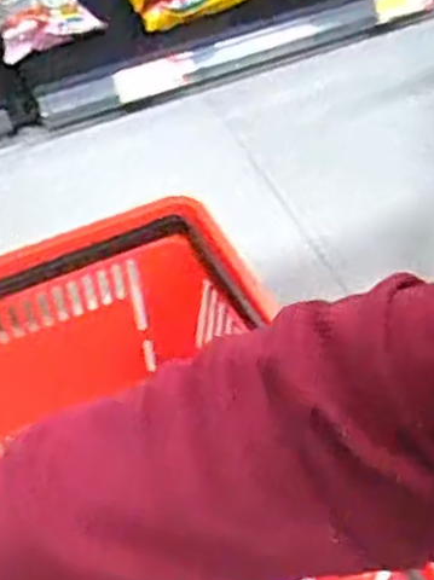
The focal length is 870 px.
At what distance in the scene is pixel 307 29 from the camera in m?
1.189

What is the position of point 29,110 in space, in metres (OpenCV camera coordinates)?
(-0.239, -0.227, 1.126)

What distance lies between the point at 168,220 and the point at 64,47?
1.498 feet

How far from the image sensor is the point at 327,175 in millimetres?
1198

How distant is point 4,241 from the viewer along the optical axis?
1257 millimetres

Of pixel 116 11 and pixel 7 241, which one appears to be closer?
pixel 116 11

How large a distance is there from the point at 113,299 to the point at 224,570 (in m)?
0.488

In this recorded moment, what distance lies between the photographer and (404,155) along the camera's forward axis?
1.185 metres

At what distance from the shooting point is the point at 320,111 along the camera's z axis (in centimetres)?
118.9

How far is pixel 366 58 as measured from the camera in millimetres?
1224

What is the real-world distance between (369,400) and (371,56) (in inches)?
39.13

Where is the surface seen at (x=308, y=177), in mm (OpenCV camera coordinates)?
(125, -153, 1196)

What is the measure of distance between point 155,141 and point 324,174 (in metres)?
0.234

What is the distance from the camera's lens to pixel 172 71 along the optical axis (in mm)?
1140

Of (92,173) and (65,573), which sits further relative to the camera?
(92,173)

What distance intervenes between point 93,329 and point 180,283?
91 mm

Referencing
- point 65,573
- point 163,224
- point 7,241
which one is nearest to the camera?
point 65,573

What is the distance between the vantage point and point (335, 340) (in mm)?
333

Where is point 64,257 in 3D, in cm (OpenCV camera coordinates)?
(-12.9, -2.7, 73.7)

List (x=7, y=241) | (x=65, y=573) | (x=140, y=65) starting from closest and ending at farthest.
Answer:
(x=65, y=573) → (x=140, y=65) → (x=7, y=241)

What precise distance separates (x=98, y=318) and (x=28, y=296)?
0.254 ft

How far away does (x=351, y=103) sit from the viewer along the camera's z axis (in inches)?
47.24

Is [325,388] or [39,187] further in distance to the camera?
[39,187]
